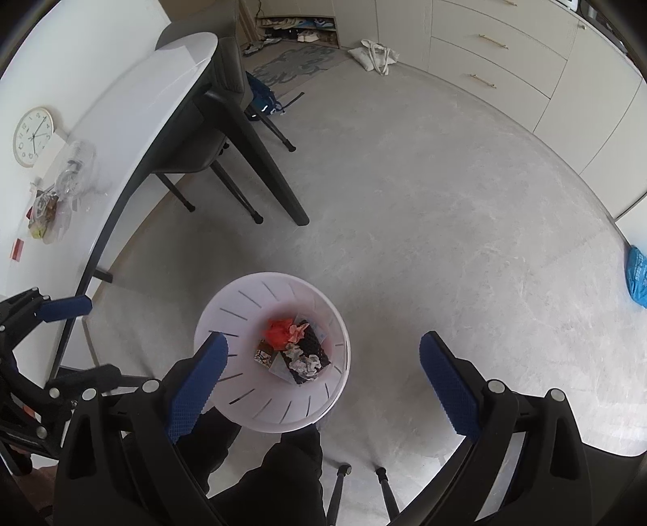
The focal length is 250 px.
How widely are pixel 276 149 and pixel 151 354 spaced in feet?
4.003

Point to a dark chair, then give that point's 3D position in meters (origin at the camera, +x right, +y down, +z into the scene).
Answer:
[210,121], at (-0.253, -0.325, 0.450)

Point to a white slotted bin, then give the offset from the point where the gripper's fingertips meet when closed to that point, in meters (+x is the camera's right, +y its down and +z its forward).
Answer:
(242, 291), offset (-0.140, 0.008, 0.283)

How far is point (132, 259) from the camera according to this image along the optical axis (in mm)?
1145

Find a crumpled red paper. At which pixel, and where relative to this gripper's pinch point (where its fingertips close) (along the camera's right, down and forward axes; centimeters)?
(279,330), offset (-10.1, 11.0, 42.3)

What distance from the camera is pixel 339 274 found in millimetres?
924

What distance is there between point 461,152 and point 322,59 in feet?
4.403

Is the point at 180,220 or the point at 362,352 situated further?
the point at 180,220

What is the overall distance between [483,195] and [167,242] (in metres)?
1.561

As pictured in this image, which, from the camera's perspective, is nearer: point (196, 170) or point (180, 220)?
point (196, 170)

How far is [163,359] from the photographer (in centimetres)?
94.1

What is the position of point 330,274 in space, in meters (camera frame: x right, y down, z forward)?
(0.027, 0.033, 0.929)

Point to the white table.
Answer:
(134, 89)

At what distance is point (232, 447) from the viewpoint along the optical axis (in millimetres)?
780

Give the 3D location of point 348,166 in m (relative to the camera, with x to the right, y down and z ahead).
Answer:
(0.115, -0.451, 1.069)

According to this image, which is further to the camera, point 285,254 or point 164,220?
point 164,220

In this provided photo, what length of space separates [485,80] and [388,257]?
1285mm

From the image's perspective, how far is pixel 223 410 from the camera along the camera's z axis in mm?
321

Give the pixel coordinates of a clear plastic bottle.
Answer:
[77,166]

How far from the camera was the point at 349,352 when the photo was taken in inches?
13.13

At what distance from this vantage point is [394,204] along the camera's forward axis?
97.3 centimetres

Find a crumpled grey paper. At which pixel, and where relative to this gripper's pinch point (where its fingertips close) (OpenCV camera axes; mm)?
(305, 364), offset (-39, 176, 382)

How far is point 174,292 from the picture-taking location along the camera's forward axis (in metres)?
1.027
